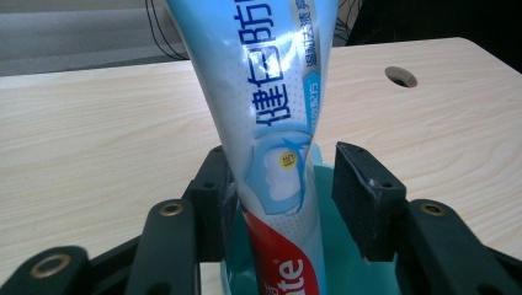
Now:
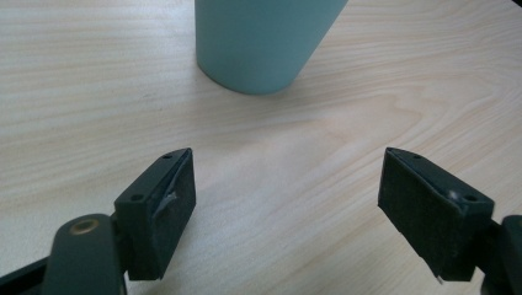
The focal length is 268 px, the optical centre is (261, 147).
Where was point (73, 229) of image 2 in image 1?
on the gripper
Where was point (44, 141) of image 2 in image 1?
out of view
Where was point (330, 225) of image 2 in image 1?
out of view
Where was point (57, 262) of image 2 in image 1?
on the gripper
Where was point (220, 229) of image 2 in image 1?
out of view
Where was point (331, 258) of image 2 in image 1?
out of view
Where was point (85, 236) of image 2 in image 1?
on the gripper
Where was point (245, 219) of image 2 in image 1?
out of view
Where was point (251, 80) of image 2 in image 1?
out of view
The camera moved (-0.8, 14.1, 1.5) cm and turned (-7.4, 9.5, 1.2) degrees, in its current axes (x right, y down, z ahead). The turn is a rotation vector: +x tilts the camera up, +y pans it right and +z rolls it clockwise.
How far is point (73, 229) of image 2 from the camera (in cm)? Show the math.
Match in image 1: it moves with the camera, so can't triangulate
Estimated depth ≈ 6.2 cm
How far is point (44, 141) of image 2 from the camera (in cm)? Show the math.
Match in image 1: out of view, so can't triangulate
Estimated depth ≈ 11.6 cm
